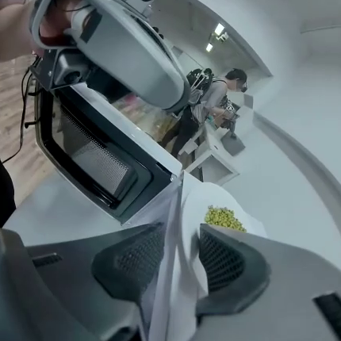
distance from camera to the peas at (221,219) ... 0.144 m.
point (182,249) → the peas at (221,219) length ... 0.072 m.
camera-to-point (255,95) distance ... 1.409 m.
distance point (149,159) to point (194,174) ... 1.948 m.
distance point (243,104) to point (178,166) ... 2.541 m.
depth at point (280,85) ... 1.172 m.
